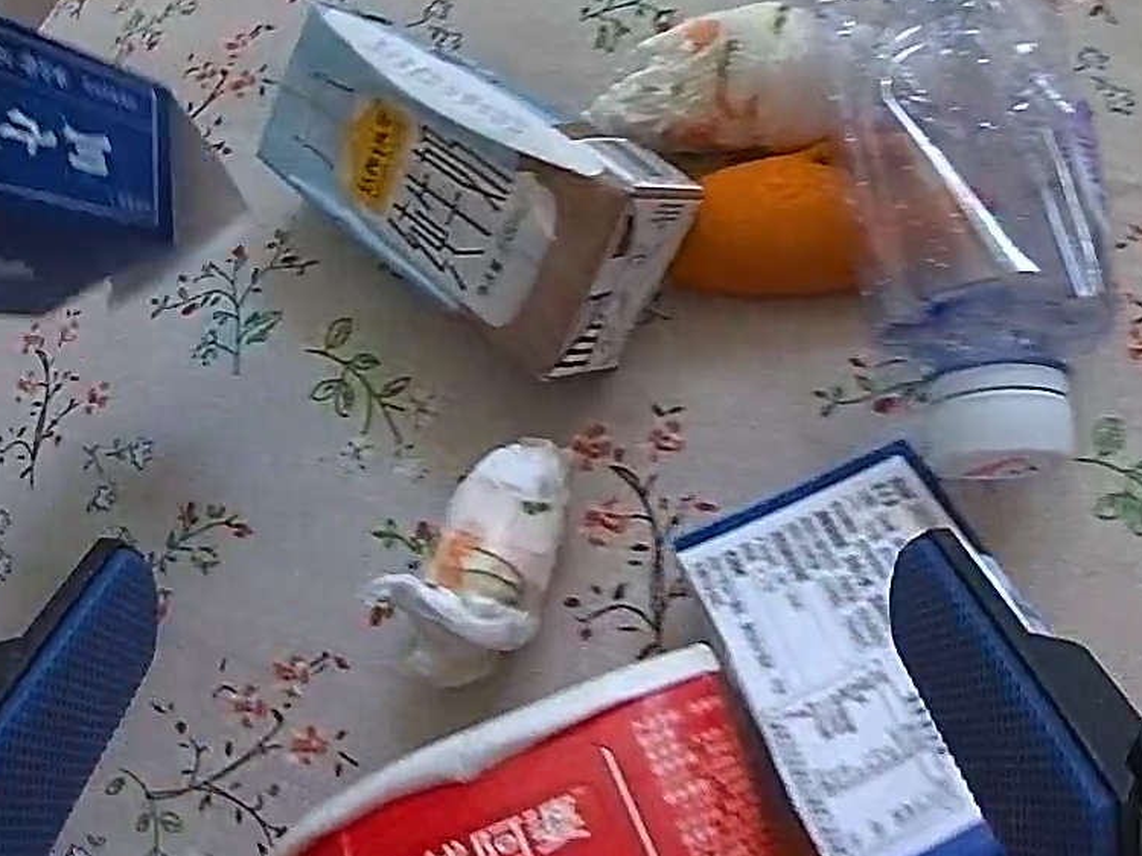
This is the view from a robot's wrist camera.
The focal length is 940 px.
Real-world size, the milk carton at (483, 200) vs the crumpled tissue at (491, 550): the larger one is the milk carton.
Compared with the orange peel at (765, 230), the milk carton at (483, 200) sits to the left in the photo.
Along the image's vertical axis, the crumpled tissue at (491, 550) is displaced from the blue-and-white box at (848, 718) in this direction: up.
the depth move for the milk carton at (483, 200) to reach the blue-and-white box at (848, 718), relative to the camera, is closer
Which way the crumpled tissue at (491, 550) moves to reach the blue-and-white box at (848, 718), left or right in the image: right.
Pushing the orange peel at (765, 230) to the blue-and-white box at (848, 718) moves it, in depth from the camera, closer
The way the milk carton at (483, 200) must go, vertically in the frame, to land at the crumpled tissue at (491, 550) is down.
